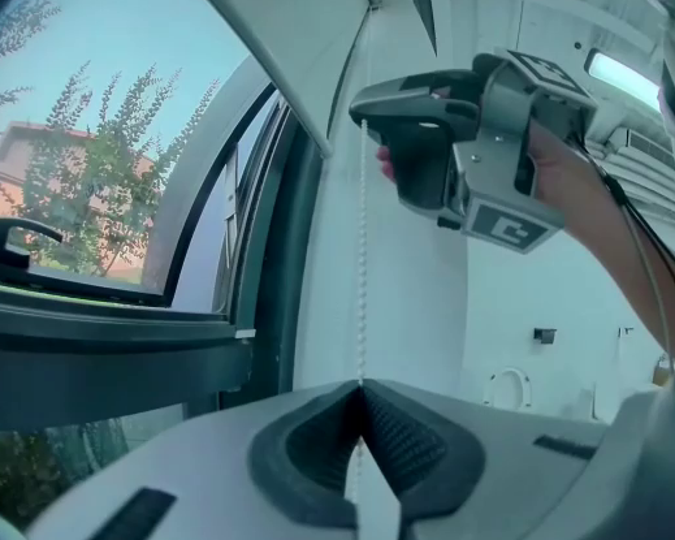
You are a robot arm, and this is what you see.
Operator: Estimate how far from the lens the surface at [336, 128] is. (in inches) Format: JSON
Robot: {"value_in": 13.9}
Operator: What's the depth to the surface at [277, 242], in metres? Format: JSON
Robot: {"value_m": 0.287}
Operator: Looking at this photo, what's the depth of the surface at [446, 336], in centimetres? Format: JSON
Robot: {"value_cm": 20.3}
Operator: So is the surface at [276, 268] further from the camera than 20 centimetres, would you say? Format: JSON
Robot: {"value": true}
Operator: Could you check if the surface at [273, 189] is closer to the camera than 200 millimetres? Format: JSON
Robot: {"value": false}
